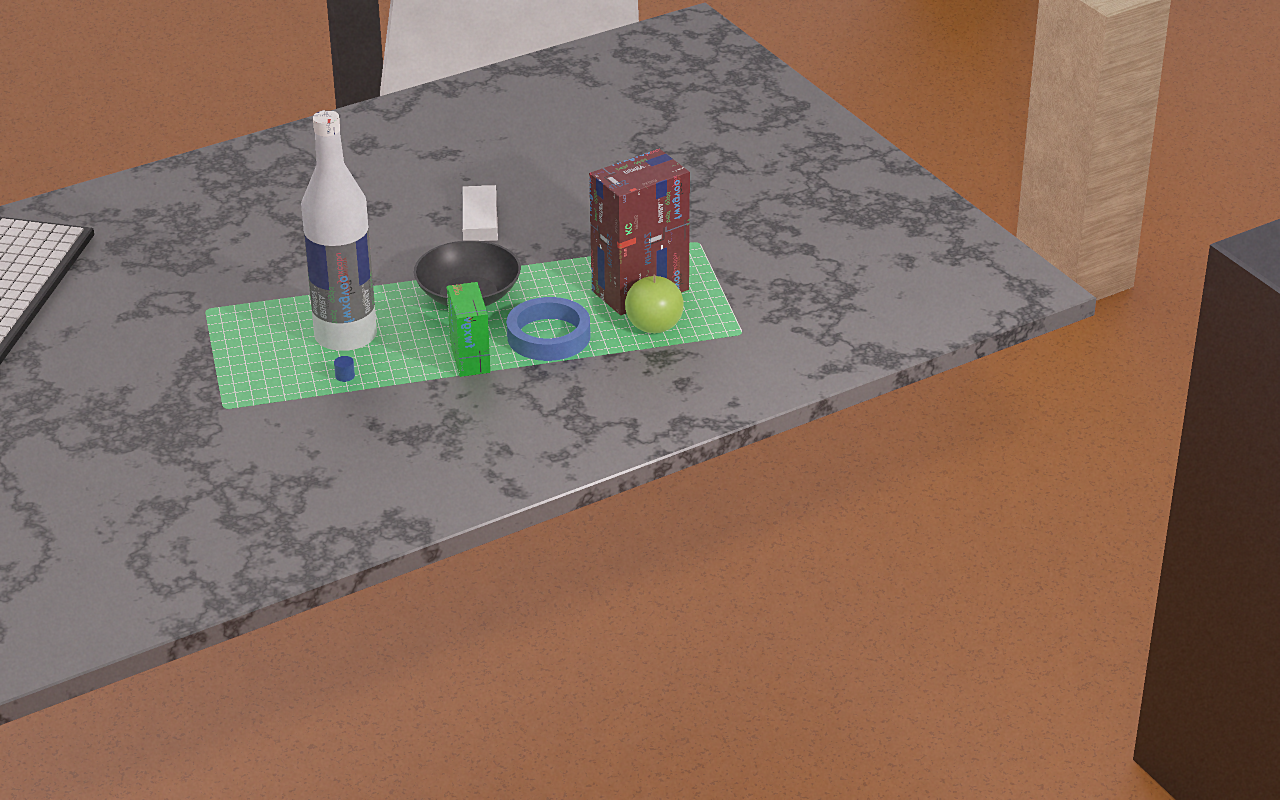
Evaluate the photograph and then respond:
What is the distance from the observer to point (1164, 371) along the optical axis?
4.417m

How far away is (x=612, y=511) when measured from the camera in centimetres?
411.8

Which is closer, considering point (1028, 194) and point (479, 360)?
point (479, 360)

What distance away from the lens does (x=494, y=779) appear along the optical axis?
11.921 ft

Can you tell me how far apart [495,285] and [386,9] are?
8.034 ft

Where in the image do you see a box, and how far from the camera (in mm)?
[468,329], 2996 mm

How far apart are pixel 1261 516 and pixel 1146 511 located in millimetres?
897

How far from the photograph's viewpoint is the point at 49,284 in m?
3.174

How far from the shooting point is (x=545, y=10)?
4517 millimetres

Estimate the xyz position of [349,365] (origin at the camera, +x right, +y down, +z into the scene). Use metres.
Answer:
(-0.342, -0.041, 3.018)

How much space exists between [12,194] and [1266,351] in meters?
2.685

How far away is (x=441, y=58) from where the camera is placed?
4380 mm

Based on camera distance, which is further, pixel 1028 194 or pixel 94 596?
pixel 1028 194

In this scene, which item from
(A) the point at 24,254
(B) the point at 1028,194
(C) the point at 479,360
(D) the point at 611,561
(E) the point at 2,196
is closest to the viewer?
(C) the point at 479,360

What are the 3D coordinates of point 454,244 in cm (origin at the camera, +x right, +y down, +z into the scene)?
(-23.2, -19.4, 320.0)

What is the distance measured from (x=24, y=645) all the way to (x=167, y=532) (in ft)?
0.721

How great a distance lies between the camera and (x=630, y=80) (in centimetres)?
360.5

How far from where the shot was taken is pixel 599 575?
3990 mm
